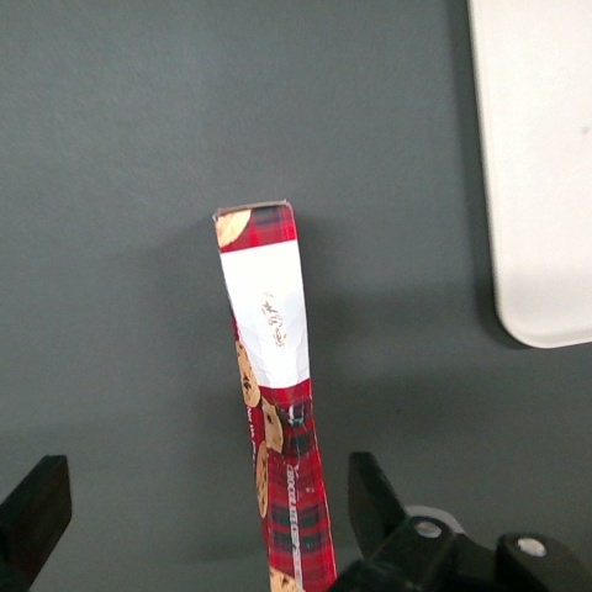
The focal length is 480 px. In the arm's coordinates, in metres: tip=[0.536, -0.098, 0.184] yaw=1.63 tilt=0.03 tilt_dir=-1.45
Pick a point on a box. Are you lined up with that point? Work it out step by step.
Box: pixel (270, 371)
Where the gripper would land: (229, 336)
Offset right in the image ≈ 0.025 m
Offset up in the image ≈ 0.004 m
Image right, in the arm's axes = (cos(yaw), sin(yaw)) = (cos(1.63), sin(1.63)) = (-0.059, 0.998)
Image up, in the arm's axes = (-sin(yaw), cos(yaw)) = (-0.998, -0.059)
Move = offset right × image right + offset up × image up = 0.025 × (-0.059, 0.998) + 0.004 × (-0.998, -0.059) = (-0.005, 0.025) m
Target = tip + move = (0.536, -0.098) + (-0.005, 0.025) = (0.531, -0.073) m
Distance to move = √((-0.005)² + 0.025²) = 0.025 m
Lined up (within 0.02 m)? 0.025 ≥ 0.02, so no
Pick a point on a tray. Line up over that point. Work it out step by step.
Tray: pixel (570, 162)
Where the gripper would land: (229, 336)
Offset right in the image ≈ 0.221 m
Offset up in the image ≈ 0.114 m
Image right, in the arm's axes = (cos(yaw), sin(yaw)) = (cos(1.63), sin(1.63)) = (-0.059, 0.998)
Image up, in the arm's axes = (-sin(yaw), cos(yaw)) = (-0.998, -0.059)
Move = offset right × image right + offset up × image up = 0.221 × (-0.059, 0.998) + 0.114 × (-0.998, -0.059) = (-0.127, 0.214) m
Target = tip + move = (0.536, -0.098) + (-0.127, 0.214) = (0.409, 0.116) m
Distance to move = √((-0.127)² + 0.214²) = 0.249 m
Lined up to begin with (within 0.02 m)? 0.249 ≥ 0.02, so no
